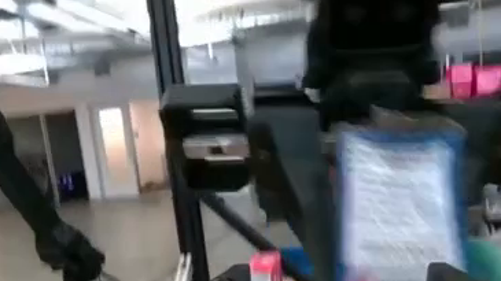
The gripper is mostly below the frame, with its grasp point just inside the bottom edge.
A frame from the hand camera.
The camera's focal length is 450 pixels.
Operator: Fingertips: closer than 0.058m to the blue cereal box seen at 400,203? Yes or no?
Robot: Yes.
